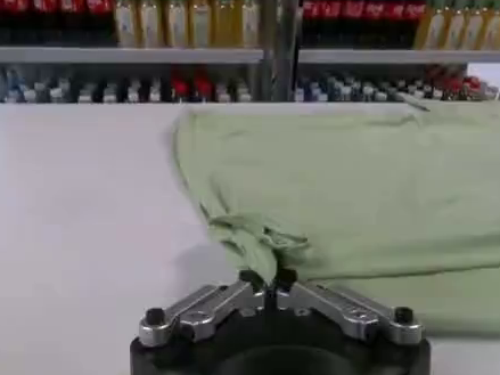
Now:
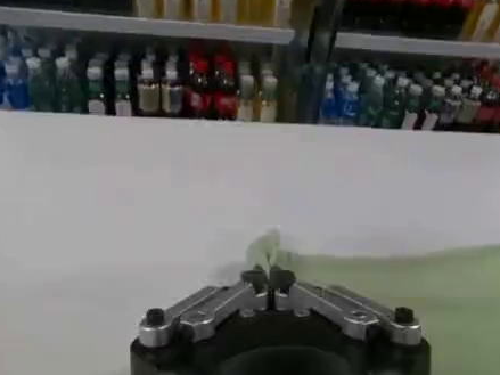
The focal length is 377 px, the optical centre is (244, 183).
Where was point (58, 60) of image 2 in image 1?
[52, 91]
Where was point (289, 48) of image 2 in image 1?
[260, 67]
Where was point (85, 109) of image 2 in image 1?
hidden
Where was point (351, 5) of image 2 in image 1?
[311, 24]
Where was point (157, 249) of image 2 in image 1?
[115, 178]
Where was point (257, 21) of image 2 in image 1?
[229, 44]
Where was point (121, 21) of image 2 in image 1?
[106, 52]
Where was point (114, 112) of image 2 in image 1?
hidden
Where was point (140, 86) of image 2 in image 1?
hidden
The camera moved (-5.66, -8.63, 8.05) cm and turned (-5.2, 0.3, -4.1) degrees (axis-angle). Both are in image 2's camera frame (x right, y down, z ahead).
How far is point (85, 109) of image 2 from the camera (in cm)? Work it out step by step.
Same point in image 1: hidden, so can't triangulate
Depth ≈ 110.4 cm
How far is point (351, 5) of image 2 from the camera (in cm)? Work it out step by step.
Same point in image 1: (311, 24)
Lens distortion: small
With the camera's turn undone = (311, 24) rotated by (5.2, -0.3, 4.1) degrees = (325, -12)
Shift in x = 325 - 351 = -26 px
Pixels from centre = 325 - 244 = 81 px
Depth = (focal length · move right - pixels from centre · move ahead) / shift = (377 · (-5.66) - 81 · 8.05) / (-26) = (-2133.82 - 652.05) / (-26) = -2785.87 / (-26) = 107.1 cm
